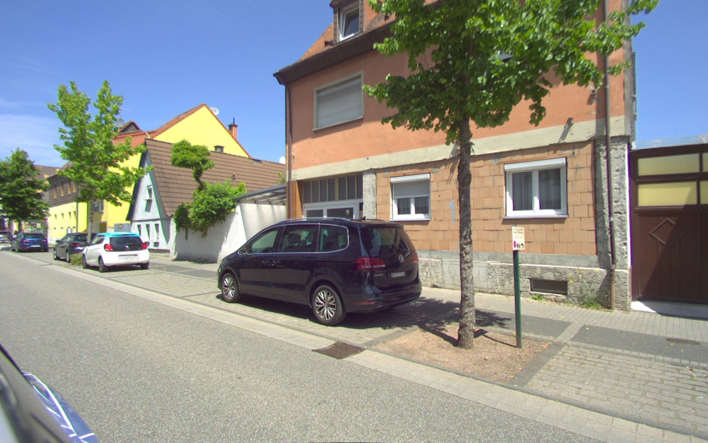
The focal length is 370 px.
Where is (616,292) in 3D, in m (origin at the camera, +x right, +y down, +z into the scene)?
(5.08, 1.33, 6.97)

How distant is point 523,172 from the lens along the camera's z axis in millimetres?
8501

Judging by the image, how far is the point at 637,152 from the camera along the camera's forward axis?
7.60m

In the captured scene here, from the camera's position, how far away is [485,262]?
8.62 metres

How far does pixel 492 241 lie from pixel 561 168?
2.09m

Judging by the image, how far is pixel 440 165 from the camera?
9475mm

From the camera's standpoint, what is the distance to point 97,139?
56.8ft

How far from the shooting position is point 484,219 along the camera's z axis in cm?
870

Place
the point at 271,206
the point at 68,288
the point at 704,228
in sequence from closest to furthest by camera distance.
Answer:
1. the point at 704,228
2. the point at 68,288
3. the point at 271,206

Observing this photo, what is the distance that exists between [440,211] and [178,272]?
10.3 m

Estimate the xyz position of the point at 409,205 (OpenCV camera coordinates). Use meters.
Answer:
(1.75, -0.40, 10.55)

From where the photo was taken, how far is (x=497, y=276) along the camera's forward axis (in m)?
8.42

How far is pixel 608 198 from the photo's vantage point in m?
7.11

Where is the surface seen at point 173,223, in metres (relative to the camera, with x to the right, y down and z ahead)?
(-9.33, 0.19, 19.59)

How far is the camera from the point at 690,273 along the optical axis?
23.2 ft

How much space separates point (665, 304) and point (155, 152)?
77.8ft

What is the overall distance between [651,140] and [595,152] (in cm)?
123

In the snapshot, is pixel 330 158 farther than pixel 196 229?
No

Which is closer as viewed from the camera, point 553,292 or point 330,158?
point 553,292

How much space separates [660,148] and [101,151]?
19.8 metres

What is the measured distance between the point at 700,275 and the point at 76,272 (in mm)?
18989

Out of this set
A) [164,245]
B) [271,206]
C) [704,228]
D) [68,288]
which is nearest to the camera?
[704,228]

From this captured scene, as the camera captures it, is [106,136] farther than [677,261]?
Yes
